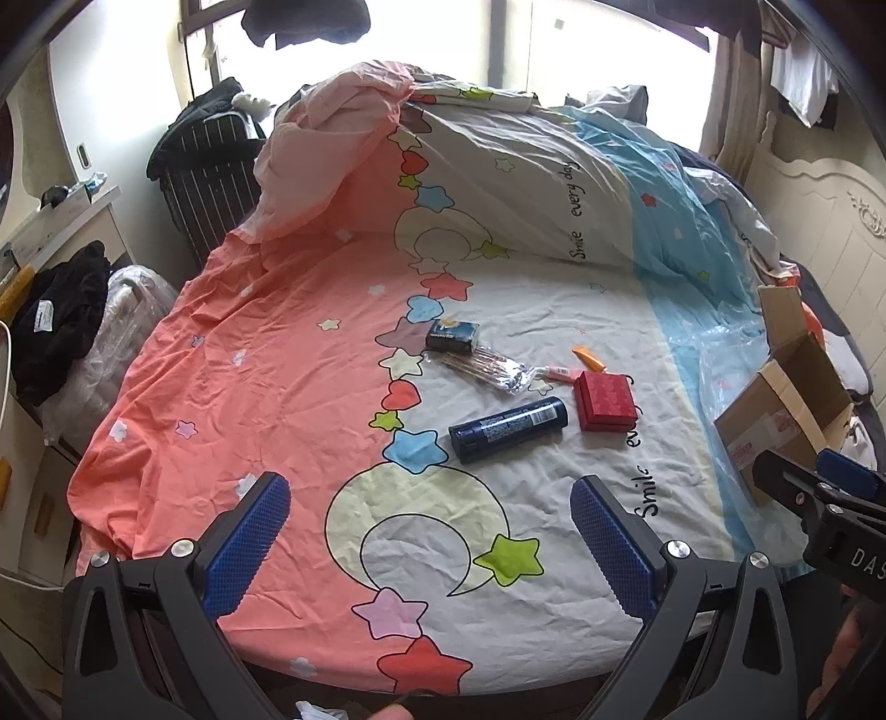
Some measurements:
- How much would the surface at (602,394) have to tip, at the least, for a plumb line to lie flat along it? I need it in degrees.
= 89
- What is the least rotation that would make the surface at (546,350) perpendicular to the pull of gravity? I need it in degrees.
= 0
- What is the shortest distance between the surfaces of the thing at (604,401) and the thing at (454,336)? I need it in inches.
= 5.4
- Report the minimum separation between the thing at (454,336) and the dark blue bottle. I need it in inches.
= 4.1
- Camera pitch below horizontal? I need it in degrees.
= 50
